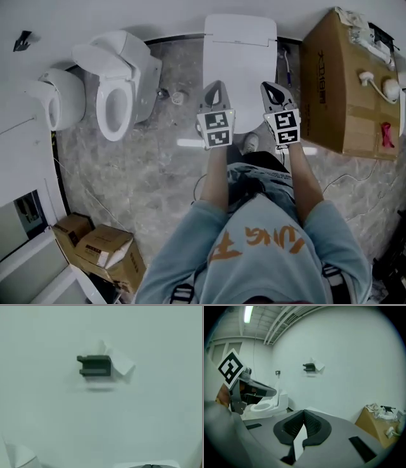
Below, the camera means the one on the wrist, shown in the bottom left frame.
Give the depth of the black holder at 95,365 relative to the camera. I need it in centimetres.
Approx. 66.5 centimetres.

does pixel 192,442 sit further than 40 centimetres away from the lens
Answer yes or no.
Yes.

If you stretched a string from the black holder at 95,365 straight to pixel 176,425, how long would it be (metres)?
Approx. 0.624 metres.

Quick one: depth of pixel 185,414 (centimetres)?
Approx. 54.7 centimetres.

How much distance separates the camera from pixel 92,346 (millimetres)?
Approx. 648 millimetres.

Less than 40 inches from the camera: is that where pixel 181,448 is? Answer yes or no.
Yes.

